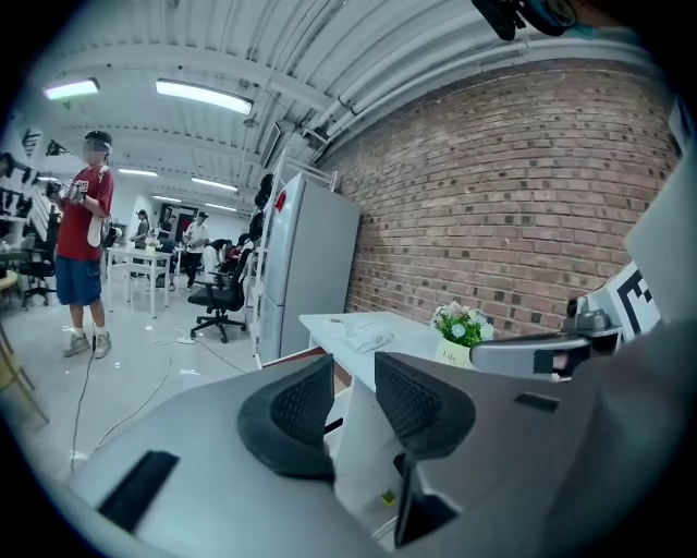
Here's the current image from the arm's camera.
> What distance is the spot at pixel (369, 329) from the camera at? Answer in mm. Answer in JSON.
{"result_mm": 513}
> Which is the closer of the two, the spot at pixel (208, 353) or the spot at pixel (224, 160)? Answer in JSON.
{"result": "spot at pixel (208, 353)"}
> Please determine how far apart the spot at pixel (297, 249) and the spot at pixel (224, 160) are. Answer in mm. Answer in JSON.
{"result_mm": 3291}
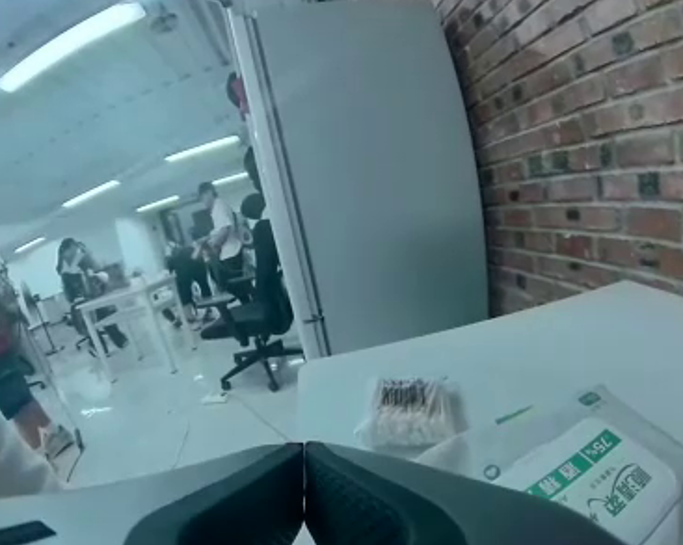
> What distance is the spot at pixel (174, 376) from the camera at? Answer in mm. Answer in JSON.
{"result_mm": 1923}
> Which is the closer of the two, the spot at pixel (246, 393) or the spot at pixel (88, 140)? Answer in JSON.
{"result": "spot at pixel (246, 393)"}
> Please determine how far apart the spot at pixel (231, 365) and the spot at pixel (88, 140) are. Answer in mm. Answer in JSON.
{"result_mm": 3108}
